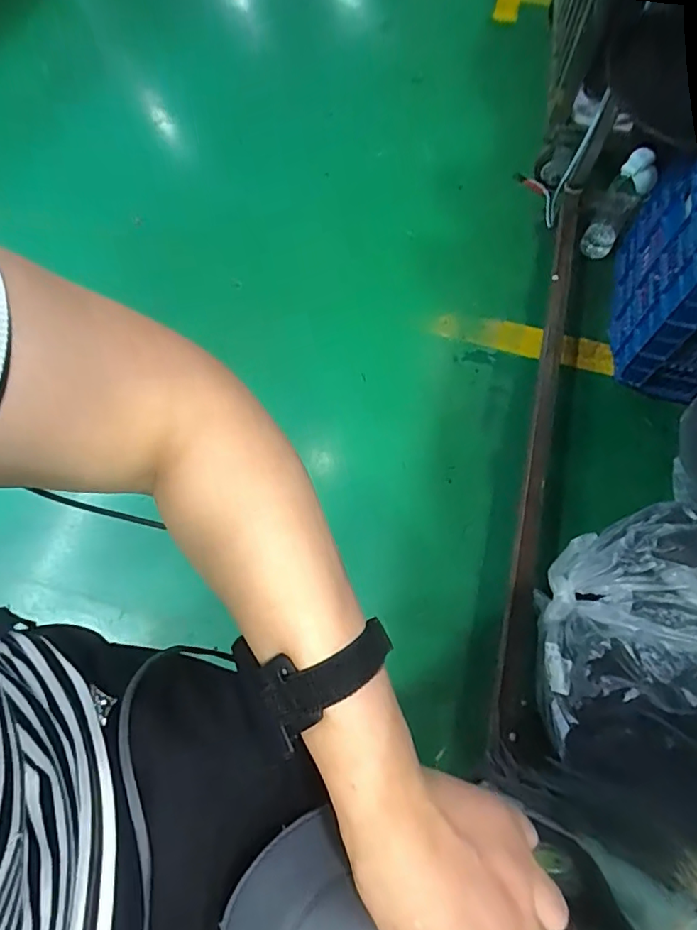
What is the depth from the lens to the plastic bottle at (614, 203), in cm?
107.7
